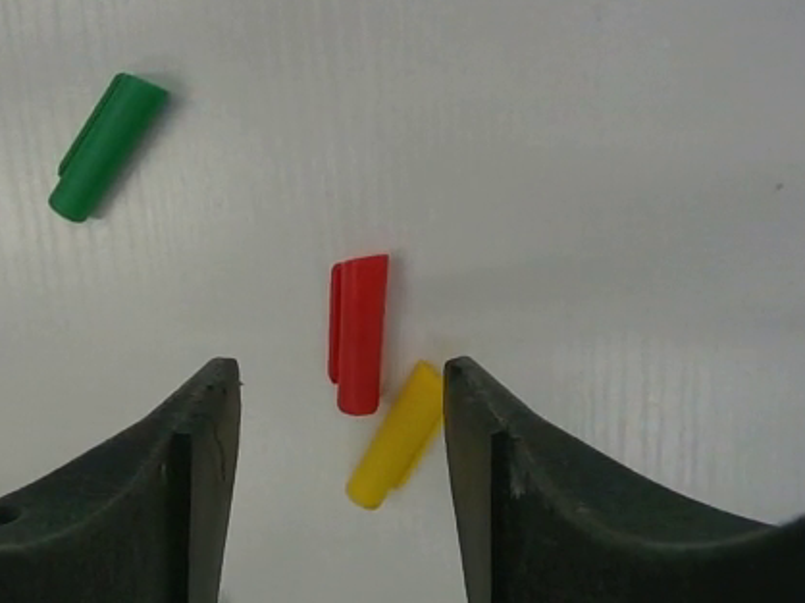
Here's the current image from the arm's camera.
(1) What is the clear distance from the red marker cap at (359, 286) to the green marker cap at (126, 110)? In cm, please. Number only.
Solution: 5.7
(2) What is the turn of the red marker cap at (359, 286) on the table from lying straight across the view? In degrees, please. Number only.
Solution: 86
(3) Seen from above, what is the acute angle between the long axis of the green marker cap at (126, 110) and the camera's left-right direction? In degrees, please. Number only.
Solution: 52
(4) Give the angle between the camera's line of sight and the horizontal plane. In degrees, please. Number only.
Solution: 78
